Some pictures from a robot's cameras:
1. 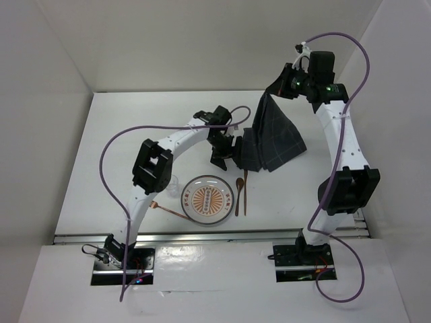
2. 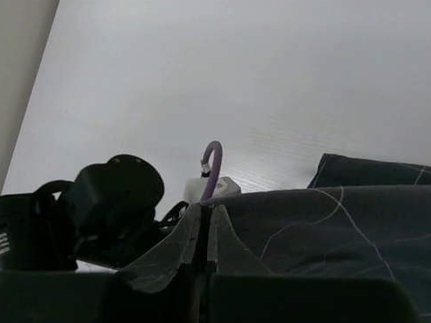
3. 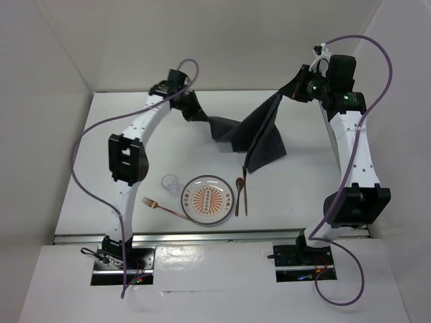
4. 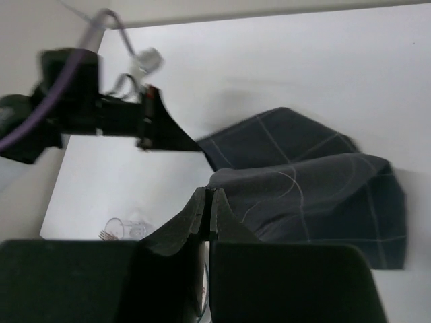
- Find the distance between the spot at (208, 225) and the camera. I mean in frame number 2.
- 11.6 cm
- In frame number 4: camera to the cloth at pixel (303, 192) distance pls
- 38.2 cm
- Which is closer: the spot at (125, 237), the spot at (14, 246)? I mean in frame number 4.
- The spot at (14, 246)
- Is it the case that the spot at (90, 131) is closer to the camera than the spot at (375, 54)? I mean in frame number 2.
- No
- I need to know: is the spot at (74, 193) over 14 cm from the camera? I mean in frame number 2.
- Yes
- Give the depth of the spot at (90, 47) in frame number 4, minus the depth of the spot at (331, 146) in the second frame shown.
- 43.3 cm
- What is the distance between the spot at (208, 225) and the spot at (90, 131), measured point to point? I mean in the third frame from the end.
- 62.5 cm
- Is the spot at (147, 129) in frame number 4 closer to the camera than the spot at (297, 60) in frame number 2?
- Yes
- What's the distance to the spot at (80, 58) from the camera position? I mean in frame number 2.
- 73.9 cm
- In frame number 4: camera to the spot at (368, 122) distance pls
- 41.7 cm
